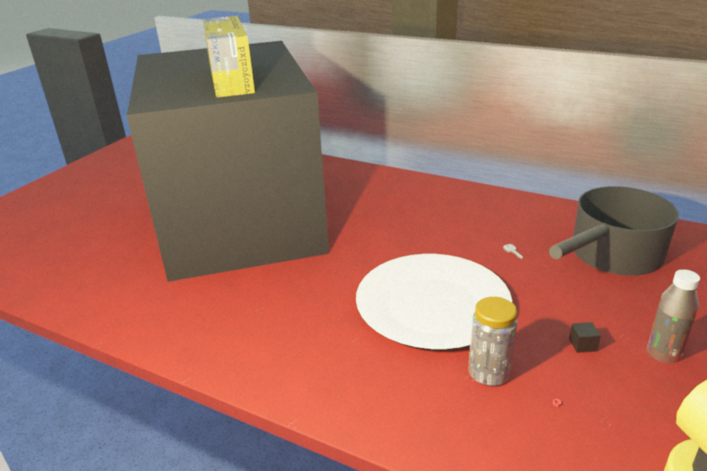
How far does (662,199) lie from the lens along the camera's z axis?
1124mm

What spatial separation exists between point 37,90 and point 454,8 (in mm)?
2951

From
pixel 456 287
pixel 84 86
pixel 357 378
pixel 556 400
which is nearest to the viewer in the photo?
pixel 556 400

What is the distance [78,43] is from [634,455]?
6.430ft

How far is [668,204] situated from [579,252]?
0.593 feet

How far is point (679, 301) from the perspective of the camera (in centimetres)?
84.0

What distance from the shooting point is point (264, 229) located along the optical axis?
1116mm

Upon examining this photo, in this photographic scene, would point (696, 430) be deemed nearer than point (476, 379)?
Yes

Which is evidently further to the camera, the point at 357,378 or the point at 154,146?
the point at 154,146

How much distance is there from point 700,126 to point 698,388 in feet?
2.514

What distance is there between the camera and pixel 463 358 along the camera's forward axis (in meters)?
0.917

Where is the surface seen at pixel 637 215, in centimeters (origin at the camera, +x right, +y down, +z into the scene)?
(55.6, -3.8, 117.8)

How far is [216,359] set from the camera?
93.5 centimetres

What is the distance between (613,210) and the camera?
3.919 feet

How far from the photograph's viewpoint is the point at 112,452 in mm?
1549

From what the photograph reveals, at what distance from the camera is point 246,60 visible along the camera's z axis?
0.990 metres

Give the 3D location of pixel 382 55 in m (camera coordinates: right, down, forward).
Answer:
(0.072, -0.444, 1.485)
